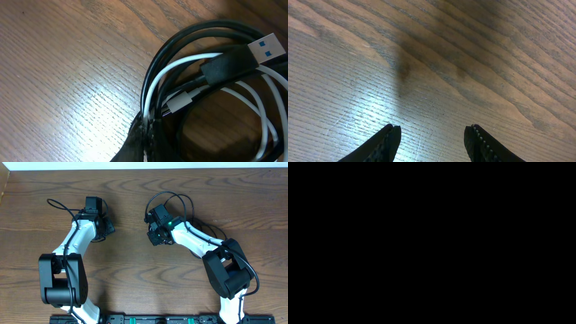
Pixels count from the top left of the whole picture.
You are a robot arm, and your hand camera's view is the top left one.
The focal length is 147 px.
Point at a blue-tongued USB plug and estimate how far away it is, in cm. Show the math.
Position in the image: (266, 47)
Opposite edges: (261, 37), (271, 58)
Apparent size = sqrt((271 - 261)^2 + (58 - 37)^2) = 23 px
Physical size ≈ 1.2 cm
Depth = focal length * physical size / apparent size = 147 * 1.2 / 23 = 7.7 cm
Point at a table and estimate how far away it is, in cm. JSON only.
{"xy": [67, 67], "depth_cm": 12.0}
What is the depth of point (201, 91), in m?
0.101
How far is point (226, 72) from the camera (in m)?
0.086
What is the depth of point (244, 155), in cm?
10.5
